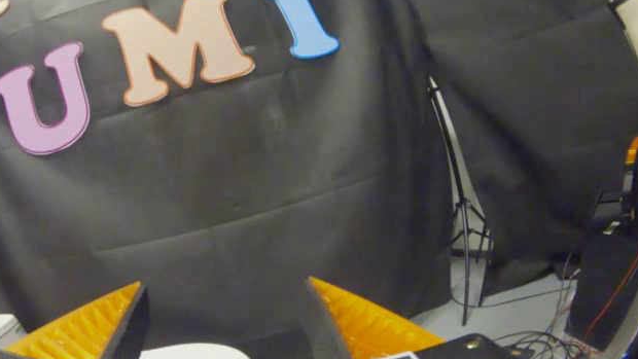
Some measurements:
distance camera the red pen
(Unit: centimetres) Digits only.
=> Not found
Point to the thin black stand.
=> (464, 217)
